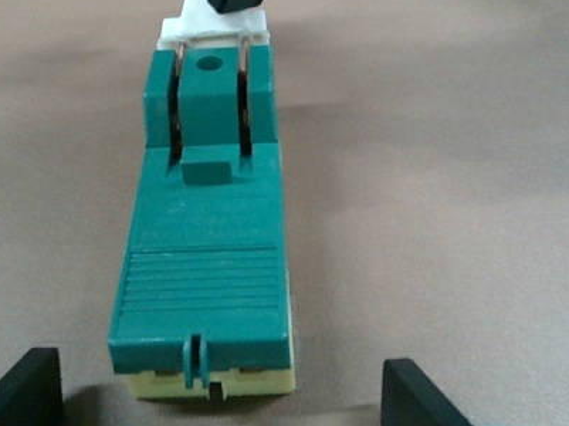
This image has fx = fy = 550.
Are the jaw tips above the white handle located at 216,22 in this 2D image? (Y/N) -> N
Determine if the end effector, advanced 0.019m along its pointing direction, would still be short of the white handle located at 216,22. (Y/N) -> Y
